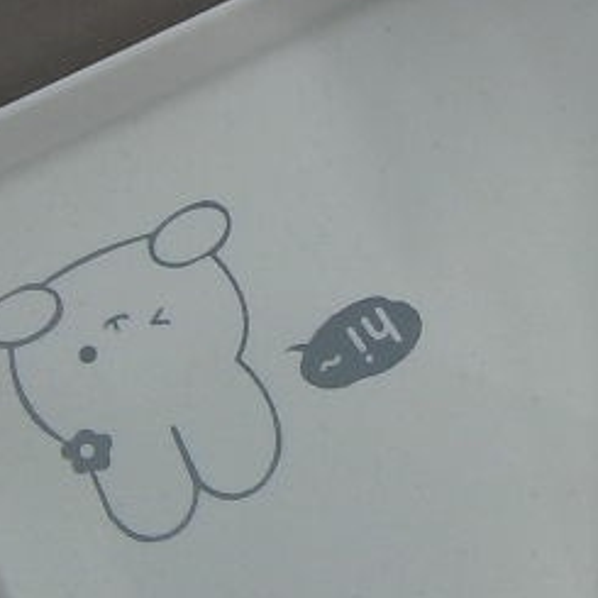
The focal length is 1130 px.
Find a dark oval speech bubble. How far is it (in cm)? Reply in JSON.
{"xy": [374, 330], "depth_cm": 25.0}
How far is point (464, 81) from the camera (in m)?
0.258
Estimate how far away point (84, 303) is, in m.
0.252
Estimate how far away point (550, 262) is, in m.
0.251
